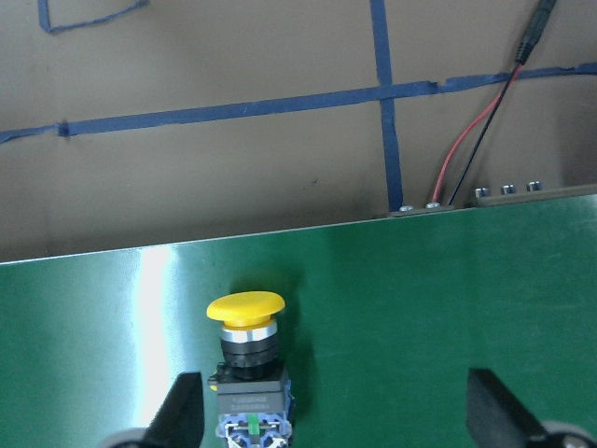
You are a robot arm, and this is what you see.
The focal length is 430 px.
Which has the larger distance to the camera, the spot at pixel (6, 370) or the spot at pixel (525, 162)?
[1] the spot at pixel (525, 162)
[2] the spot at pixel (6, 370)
1
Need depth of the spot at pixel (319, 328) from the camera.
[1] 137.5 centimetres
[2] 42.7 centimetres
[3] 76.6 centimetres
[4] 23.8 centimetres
4
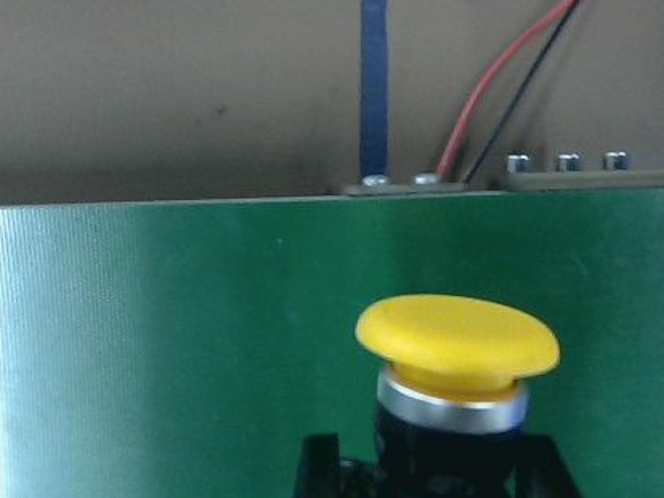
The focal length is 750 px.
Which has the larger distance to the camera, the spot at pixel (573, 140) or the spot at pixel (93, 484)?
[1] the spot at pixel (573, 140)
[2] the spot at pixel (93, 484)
1
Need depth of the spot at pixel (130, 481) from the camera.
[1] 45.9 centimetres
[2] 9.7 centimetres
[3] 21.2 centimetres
3
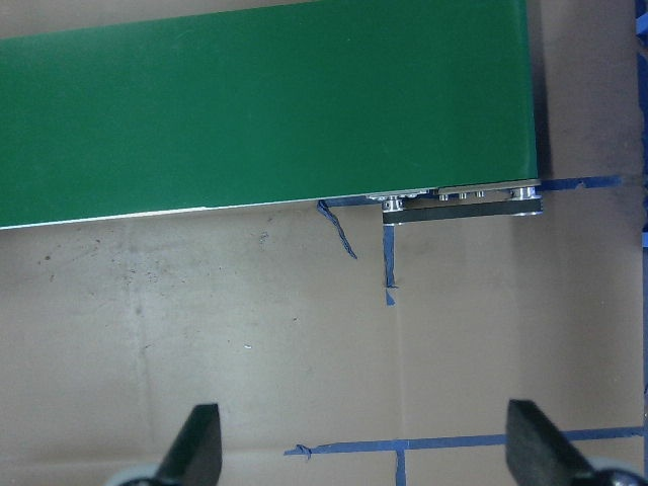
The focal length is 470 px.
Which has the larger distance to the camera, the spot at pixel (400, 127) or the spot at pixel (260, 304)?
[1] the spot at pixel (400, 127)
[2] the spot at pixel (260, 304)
2
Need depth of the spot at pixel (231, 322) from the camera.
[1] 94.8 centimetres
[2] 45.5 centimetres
2
